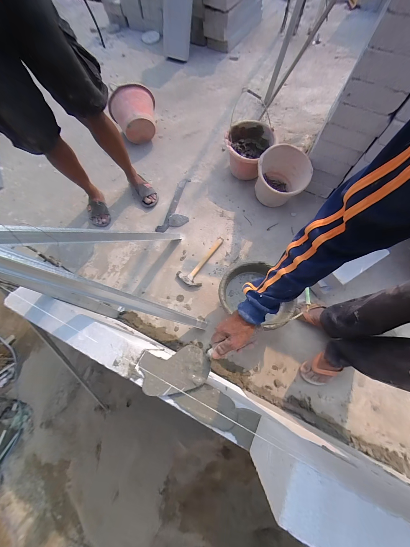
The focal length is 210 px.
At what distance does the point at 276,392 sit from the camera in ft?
2.806

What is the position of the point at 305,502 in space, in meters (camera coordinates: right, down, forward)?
(0.124, 0.282, 0.254)

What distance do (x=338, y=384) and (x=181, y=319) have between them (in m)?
0.717

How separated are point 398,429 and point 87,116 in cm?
171.4

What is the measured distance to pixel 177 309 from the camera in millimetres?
991

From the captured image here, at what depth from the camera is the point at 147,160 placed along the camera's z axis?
4.400 feet

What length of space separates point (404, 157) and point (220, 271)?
85.8 centimetres

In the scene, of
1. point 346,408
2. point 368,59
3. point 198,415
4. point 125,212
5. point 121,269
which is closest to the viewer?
point 198,415

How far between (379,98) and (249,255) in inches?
29.58

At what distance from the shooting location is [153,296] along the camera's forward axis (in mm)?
1007

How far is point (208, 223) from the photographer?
1160mm

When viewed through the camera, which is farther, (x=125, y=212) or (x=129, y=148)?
(x=129, y=148)

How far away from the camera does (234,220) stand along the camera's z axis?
1.172 metres

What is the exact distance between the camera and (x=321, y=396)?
0.841m

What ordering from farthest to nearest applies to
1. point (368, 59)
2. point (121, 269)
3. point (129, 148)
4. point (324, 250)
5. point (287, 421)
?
point (129, 148) > point (121, 269) > point (368, 59) > point (287, 421) > point (324, 250)

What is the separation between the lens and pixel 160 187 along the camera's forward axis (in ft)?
4.139

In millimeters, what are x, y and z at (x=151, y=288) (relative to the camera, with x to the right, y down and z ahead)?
(-267, 77, 1023)

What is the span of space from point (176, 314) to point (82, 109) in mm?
833

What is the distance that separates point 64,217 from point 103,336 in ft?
3.427

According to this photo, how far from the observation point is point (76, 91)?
710 millimetres

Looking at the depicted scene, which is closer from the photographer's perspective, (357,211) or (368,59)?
(357,211)

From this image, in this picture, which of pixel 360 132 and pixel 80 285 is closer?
pixel 80 285

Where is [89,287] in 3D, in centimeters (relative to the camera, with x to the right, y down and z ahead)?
(-26.7, 3.3, 47.6)
